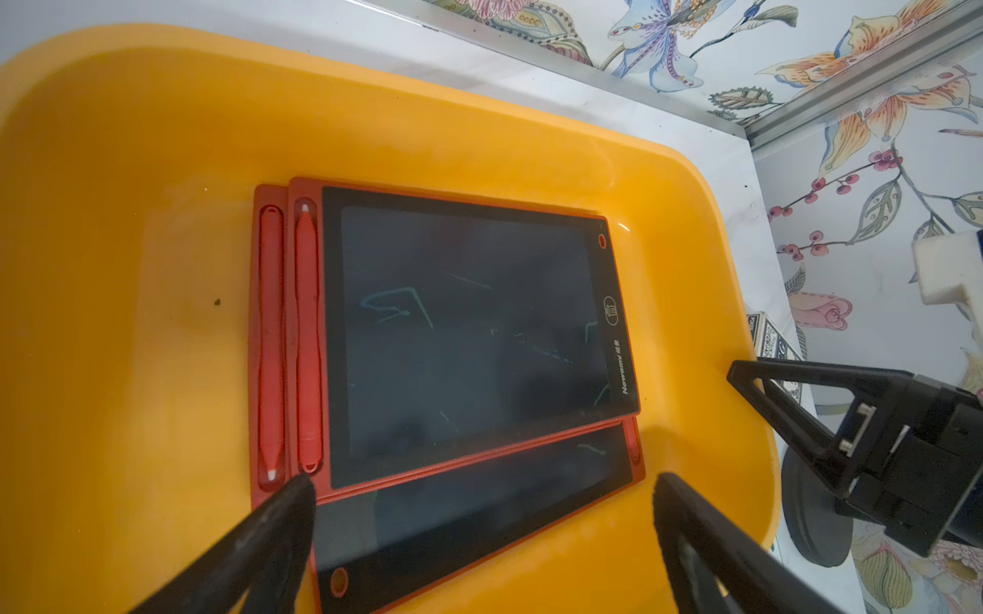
If x were measured rightward from the left edge, which of the red stylus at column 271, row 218 and the image centre would have the higher x, the centre or the object?
The centre

Which side of the image is free of the red stylus, left or right?
Right

